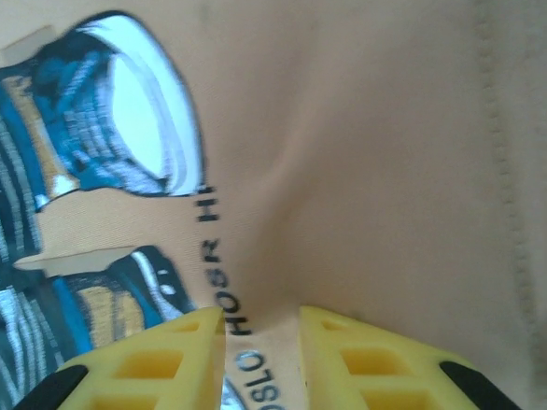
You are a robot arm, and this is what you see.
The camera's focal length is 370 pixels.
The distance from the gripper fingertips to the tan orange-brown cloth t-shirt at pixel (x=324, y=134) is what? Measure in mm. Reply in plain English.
50mm in a straight line.
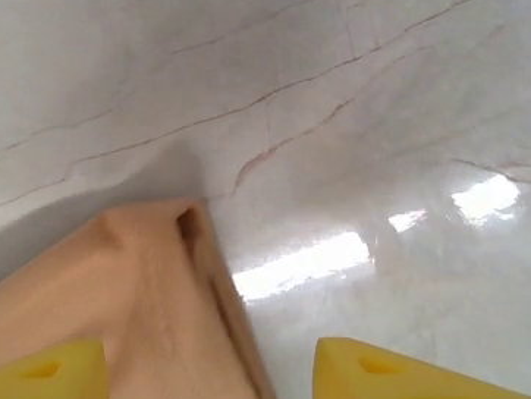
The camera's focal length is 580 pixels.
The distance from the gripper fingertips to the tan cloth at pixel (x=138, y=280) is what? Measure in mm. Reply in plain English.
38mm in a straight line.
